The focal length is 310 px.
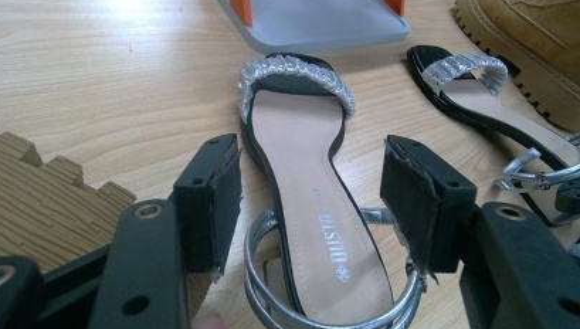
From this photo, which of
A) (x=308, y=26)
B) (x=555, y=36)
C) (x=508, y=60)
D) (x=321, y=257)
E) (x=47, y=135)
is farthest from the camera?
(x=508, y=60)

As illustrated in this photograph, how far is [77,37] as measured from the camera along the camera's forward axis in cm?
24.0

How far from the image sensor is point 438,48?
0.37 m

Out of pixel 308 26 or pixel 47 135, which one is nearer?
pixel 47 135

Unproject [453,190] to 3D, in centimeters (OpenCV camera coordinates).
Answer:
(4.0, 0.6, 7.5)

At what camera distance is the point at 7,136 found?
0.318 ft

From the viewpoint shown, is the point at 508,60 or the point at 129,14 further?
the point at 508,60

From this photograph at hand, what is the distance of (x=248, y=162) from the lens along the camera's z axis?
0.23 metres

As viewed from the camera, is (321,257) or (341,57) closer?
(321,257)

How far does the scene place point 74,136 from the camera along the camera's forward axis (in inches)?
7.69

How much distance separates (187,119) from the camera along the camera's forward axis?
22.9 centimetres

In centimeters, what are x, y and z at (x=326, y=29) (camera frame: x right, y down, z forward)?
(4.1, -15.1, 34.2)

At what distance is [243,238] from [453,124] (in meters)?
0.27

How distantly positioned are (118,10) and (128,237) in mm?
281

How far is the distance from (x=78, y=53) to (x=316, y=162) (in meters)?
0.20

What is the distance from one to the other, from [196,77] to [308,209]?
0.16m

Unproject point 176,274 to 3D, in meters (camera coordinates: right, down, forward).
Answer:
(-0.021, 0.020, 0.056)

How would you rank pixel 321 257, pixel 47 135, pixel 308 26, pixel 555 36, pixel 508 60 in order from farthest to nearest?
1. pixel 508 60
2. pixel 555 36
3. pixel 308 26
4. pixel 47 135
5. pixel 321 257

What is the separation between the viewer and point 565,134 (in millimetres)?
394

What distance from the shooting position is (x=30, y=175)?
9.3 cm

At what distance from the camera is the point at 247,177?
0.22 meters

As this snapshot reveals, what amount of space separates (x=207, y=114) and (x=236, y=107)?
0.03m

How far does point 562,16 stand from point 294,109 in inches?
14.73
